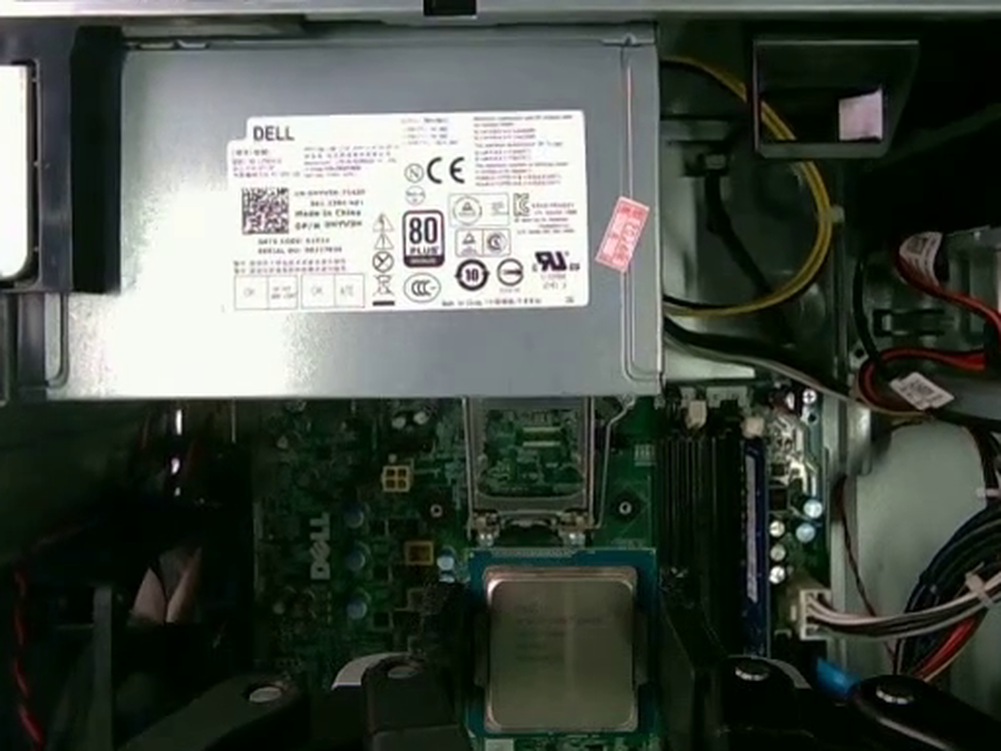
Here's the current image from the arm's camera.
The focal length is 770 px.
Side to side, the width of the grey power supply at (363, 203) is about 7.8 cm.
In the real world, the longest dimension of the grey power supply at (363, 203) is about 11.6 cm.
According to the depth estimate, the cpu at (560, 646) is 15.0 cm from the camera.
